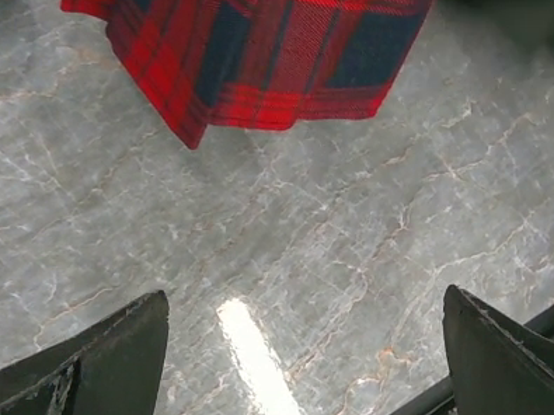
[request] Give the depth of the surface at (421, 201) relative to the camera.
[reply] 43 cm.
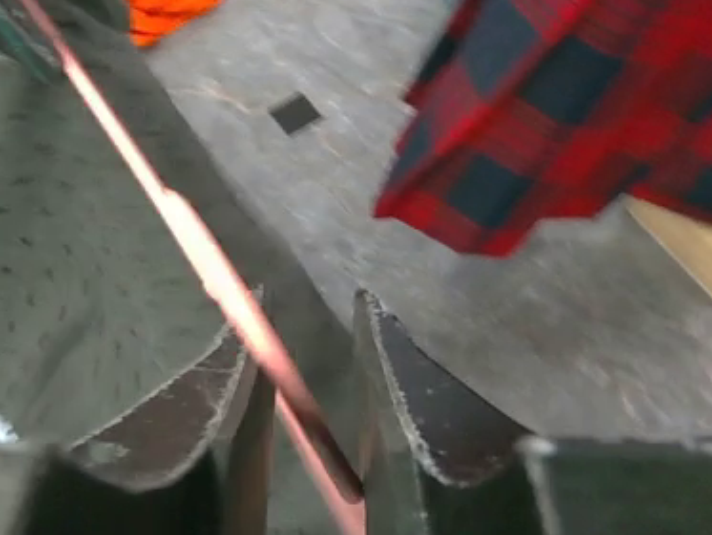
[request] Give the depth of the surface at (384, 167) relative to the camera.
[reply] 64 cm.
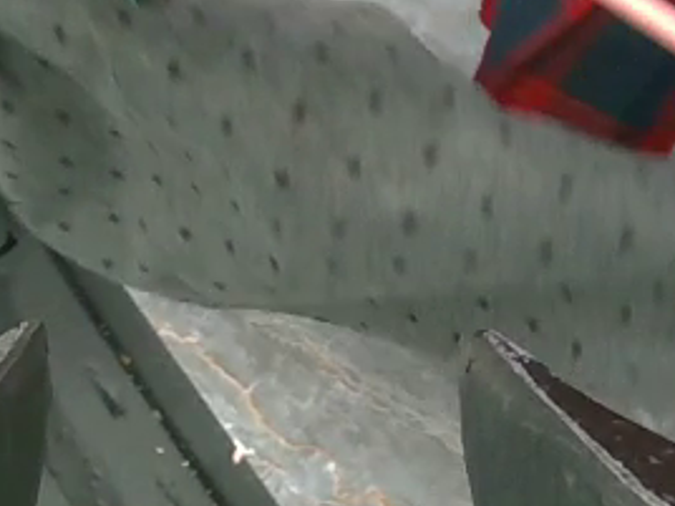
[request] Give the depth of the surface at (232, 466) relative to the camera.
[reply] 49 cm.
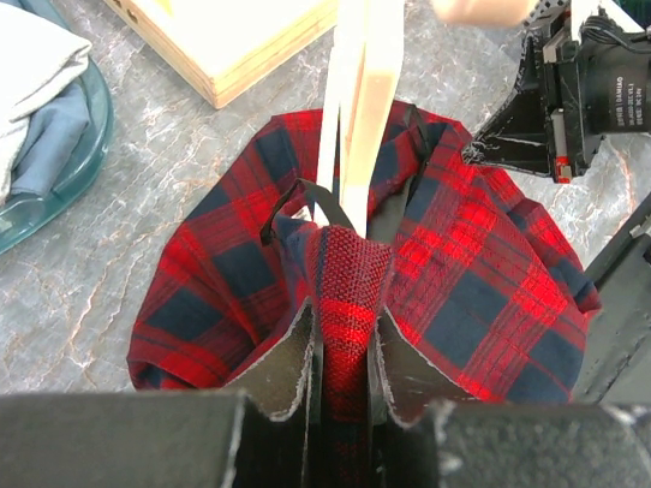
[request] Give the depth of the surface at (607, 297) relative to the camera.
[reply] 44 cm.
